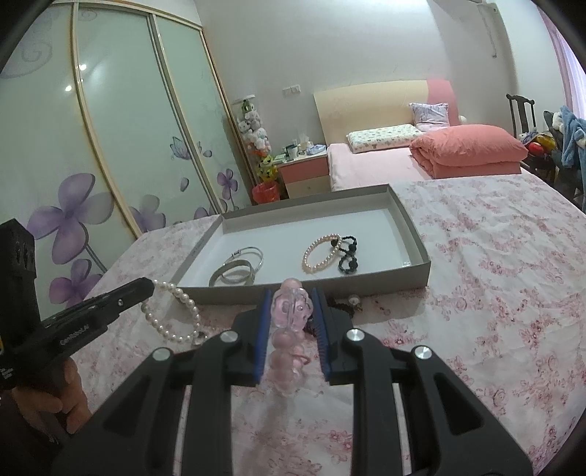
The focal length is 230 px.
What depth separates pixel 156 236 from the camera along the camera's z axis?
1.849ft

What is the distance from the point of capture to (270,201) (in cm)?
209.1

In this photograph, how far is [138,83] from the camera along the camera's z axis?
0.906m

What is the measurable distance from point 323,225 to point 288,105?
207.9 cm

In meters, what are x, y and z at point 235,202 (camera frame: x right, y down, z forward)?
(-0.524, -0.339, 2.031)

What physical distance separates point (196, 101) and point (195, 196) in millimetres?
857

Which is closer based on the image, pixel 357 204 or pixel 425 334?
pixel 425 334

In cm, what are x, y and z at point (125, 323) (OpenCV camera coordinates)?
(-27.7, 14.1, 27.7)

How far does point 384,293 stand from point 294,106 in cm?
222.9

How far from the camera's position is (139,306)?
30.7 centimetres

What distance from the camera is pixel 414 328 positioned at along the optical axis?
17.2 cm

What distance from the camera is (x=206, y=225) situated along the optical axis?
1.682ft

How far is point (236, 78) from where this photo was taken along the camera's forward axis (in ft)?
6.035

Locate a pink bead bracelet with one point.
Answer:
[291,311]

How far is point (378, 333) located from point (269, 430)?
0.419 ft

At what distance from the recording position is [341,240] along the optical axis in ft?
0.970

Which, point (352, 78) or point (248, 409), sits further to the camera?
point (352, 78)

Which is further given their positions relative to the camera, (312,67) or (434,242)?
(312,67)
